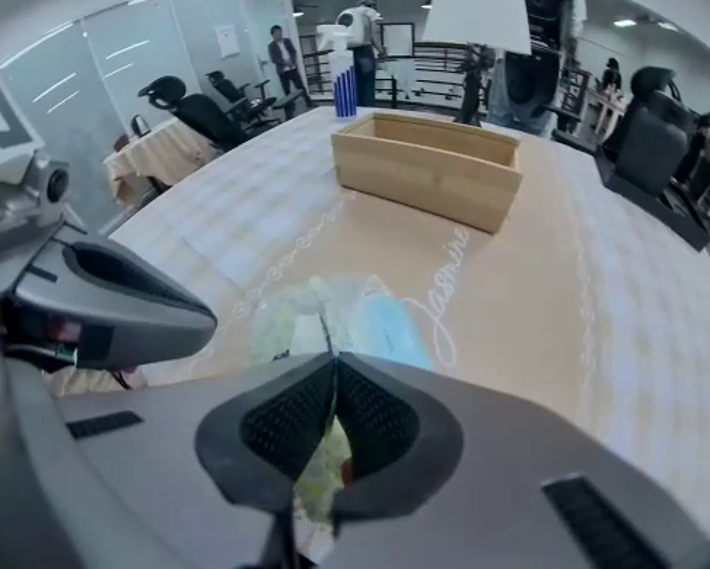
> Pixel (534, 317) or pixel (276, 69): which one is farther away from the camera?
pixel (276, 69)
> Pixel (140, 280) is how far from the camera? Round it.
4 in
> quick check: pixel (220, 162) or pixel (363, 270) closer to cam?
pixel (363, 270)
> how far away is pixel (229, 82) from the camera in this shot
Round it.
71 in
> Distance of pixel (519, 301) from the lens? Round it.
7 in
